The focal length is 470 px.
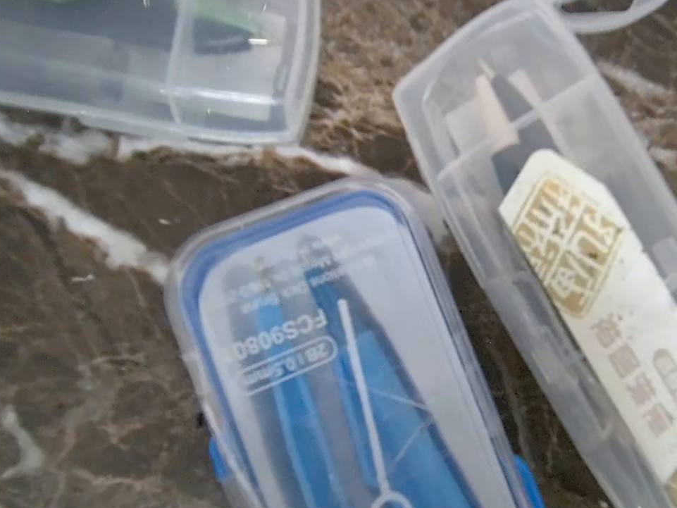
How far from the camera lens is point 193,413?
10.7 centimetres

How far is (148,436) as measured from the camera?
10.7cm

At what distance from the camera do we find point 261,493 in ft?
0.29

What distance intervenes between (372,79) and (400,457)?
0.260ft

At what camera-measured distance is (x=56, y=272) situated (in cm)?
11.5

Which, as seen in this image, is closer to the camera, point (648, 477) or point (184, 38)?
point (648, 477)

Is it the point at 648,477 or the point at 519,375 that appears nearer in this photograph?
the point at 648,477

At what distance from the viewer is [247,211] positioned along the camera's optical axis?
0.11 meters

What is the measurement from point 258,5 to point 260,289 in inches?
2.08

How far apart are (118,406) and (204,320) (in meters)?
0.03

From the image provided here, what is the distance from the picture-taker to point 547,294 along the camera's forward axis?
8.7 centimetres

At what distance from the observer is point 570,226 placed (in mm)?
87

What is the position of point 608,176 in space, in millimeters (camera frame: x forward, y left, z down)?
(90, -56, -16)

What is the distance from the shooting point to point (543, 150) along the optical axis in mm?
93

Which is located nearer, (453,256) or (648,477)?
(648,477)

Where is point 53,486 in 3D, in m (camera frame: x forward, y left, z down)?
(0.108, 0.055, 0.044)

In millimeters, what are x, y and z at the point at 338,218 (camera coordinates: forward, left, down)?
(96, -1, -6)

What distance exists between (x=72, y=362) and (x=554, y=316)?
0.10 metres

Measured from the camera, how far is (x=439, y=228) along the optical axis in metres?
0.11

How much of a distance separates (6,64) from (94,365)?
5.4 centimetres
